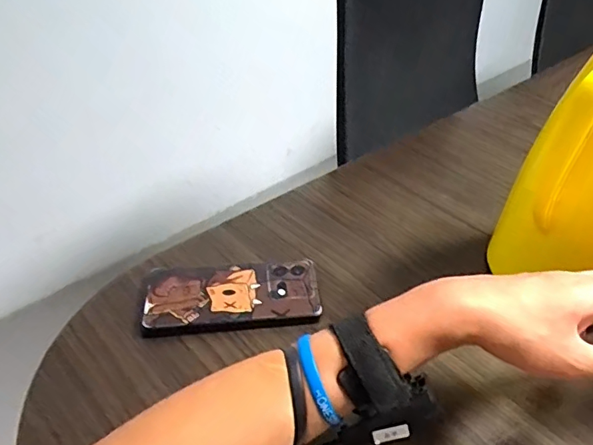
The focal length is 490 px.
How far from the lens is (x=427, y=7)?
794 millimetres

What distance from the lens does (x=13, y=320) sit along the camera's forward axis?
1573 millimetres

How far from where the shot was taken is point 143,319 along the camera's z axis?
1.468ft

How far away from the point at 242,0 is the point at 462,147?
885mm

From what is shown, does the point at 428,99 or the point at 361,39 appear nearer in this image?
the point at 361,39

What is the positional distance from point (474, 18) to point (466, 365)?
714mm

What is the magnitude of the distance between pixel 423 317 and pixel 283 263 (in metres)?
0.237

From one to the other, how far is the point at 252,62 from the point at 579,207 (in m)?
1.302

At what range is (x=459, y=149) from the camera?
0.742 m

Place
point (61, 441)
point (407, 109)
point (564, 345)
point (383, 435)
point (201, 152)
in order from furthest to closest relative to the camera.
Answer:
1. point (201, 152)
2. point (407, 109)
3. point (61, 441)
4. point (383, 435)
5. point (564, 345)

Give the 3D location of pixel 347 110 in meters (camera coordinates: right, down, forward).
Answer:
(0.077, -0.167, 0.731)

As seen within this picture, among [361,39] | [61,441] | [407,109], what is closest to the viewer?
[61,441]

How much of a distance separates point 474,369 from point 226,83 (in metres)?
1.309

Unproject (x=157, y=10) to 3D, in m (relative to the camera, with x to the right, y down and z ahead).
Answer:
(-0.312, -0.480, 1.141)

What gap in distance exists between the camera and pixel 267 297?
472mm

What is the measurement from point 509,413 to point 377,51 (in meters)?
0.537

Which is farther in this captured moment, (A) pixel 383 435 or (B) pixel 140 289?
(B) pixel 140 289

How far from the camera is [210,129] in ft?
5.347

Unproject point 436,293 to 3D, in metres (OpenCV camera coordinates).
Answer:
(0.088, 0.044, 0.303)

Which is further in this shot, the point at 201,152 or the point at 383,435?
the point at 201,152

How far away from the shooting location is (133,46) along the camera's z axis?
1.159m

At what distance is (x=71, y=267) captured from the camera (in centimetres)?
168.7

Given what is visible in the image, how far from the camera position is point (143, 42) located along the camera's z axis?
118.6 centimetres
